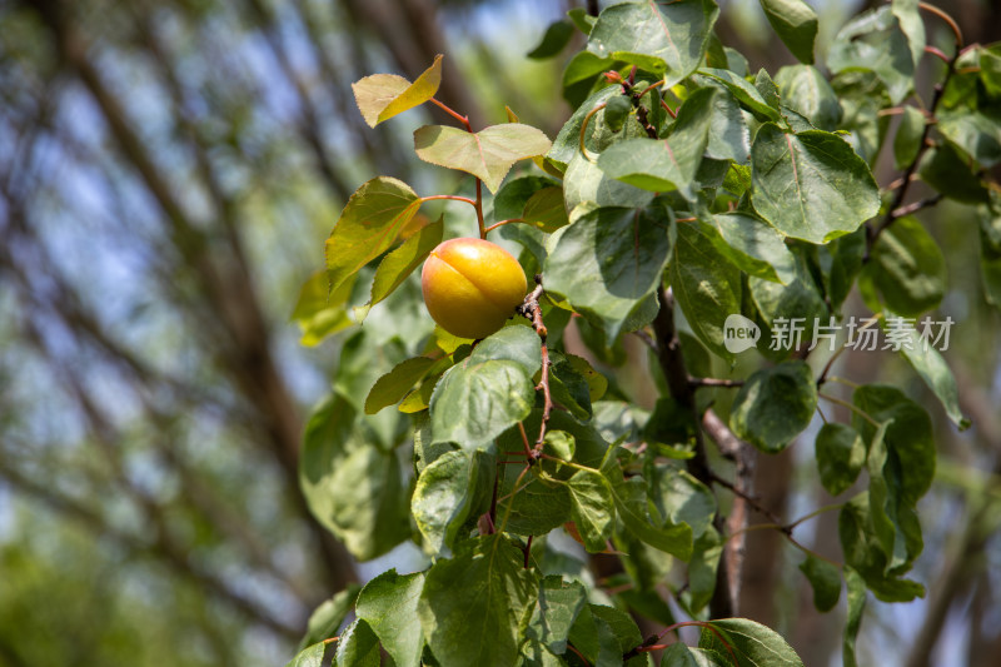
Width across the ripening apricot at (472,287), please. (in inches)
Approximately 1.6 inches.
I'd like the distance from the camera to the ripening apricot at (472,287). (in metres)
Approximately 0.517 metres.
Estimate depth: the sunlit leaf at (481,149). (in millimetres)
Approximately 531 millimetres.
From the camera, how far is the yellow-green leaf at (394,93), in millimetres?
Approximately 540 millimetres.
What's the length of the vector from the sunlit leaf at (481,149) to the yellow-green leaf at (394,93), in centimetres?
Approximately 4.2 centimetres.
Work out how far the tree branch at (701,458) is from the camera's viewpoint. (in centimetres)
Approximately 68.4 centimetres.
